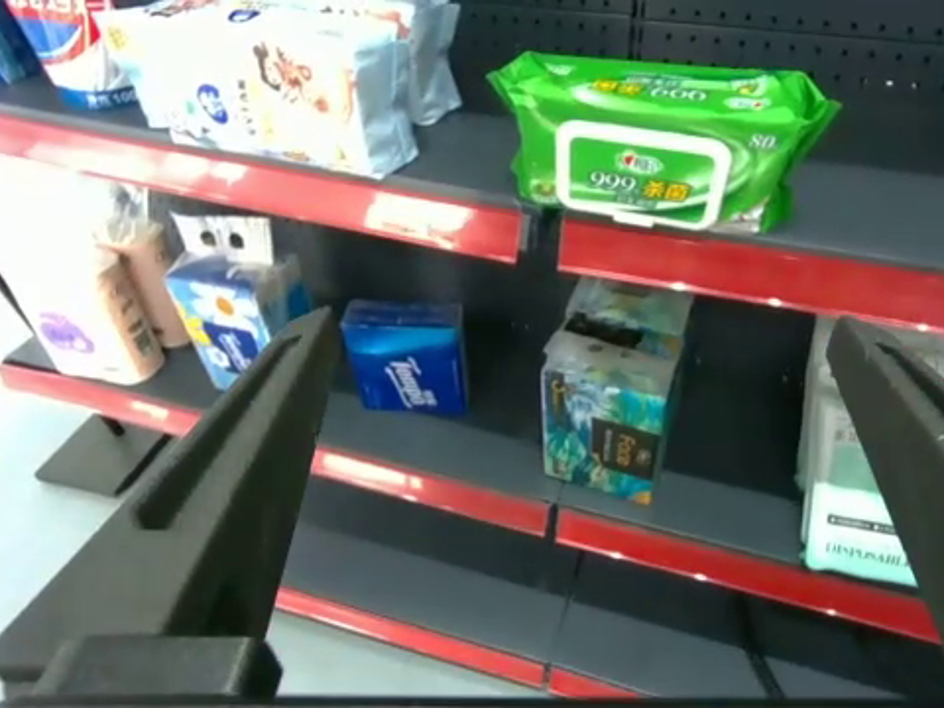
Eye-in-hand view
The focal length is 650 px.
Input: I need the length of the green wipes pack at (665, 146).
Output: Somewhere around 18.4 cm.
